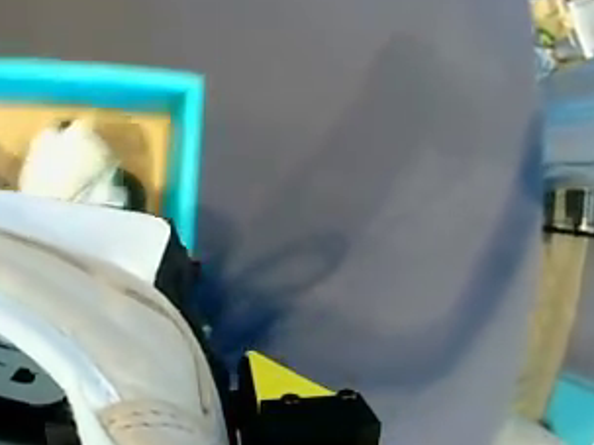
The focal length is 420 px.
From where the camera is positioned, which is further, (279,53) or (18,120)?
(279,53)

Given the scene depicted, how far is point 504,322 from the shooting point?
0.652 metres

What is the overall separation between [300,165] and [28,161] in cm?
29.1

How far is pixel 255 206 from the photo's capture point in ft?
1.493

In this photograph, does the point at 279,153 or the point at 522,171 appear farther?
the point at 522,171

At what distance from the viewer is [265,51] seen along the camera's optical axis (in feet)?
1.462

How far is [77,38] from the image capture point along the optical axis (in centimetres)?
36.1

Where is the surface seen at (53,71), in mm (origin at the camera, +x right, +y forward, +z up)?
(-167, 240, 106)

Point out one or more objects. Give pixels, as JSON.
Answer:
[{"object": "open shoebox", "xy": [179, 138]}]

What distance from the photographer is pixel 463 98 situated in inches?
22.53

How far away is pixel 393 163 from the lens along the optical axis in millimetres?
524

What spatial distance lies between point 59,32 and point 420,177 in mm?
478

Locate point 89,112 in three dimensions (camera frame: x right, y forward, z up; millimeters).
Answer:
(-206, 368, 110)

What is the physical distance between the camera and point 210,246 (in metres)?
0.438

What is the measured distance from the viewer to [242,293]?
17.99 inches

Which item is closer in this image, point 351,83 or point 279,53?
point 279,53

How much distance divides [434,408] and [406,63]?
1.715 ft

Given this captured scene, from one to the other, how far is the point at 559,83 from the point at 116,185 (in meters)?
1.111
